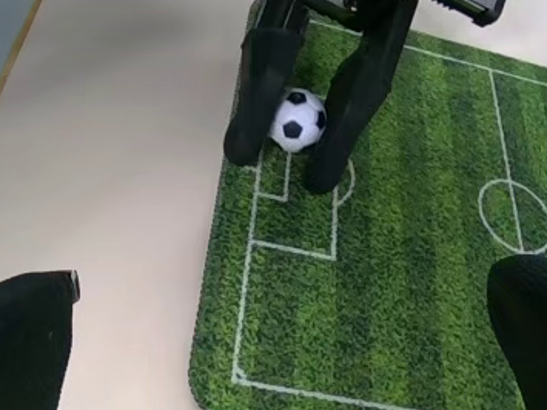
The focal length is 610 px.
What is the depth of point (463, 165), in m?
0.244
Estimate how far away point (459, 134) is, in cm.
25.4
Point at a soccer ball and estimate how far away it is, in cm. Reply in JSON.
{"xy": [298, 124], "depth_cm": 20.9}
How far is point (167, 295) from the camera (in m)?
0.188
